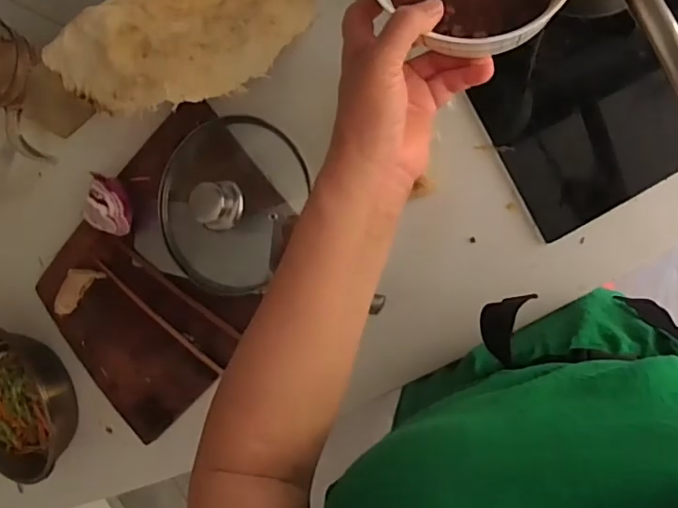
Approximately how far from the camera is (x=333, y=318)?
334 mm

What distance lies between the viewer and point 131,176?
655mm

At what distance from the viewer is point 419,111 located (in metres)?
0.371

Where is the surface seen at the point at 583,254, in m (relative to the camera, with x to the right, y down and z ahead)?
(0.247, 0.005, 0.551)

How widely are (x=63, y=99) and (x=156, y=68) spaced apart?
0.739 feet

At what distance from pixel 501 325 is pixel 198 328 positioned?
1.208 ft

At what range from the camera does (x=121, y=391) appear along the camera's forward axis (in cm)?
68.5

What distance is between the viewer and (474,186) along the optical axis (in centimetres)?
57.3

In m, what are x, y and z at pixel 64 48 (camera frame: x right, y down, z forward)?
(-0.311, -0.204, 0.553)

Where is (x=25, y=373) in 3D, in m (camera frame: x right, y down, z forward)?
(-0.439, 0.179, 0.703)

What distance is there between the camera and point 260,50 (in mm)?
567

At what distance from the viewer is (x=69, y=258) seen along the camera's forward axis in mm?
684

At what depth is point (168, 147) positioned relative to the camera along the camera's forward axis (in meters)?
0.643

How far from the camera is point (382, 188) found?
0.335 m
